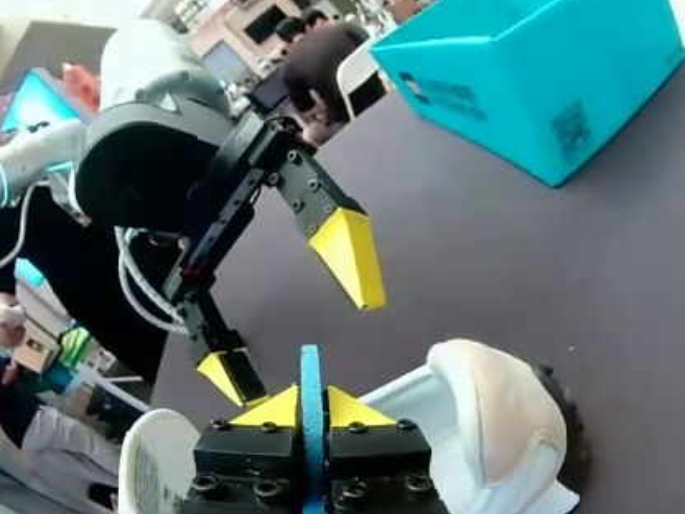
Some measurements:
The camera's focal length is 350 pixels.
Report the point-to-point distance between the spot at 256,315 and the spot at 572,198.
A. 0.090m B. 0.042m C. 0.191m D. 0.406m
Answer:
D
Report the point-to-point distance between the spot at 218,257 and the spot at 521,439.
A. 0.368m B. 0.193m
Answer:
B
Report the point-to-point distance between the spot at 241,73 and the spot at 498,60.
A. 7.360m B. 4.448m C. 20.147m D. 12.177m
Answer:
A
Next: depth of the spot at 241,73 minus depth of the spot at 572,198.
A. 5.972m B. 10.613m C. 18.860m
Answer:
A
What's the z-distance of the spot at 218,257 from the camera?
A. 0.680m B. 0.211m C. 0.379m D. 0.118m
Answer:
B
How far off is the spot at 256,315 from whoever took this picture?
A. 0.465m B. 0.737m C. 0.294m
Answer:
A
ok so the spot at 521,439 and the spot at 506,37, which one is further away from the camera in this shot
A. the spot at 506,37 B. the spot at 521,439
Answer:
A
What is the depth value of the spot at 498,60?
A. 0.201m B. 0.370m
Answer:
A
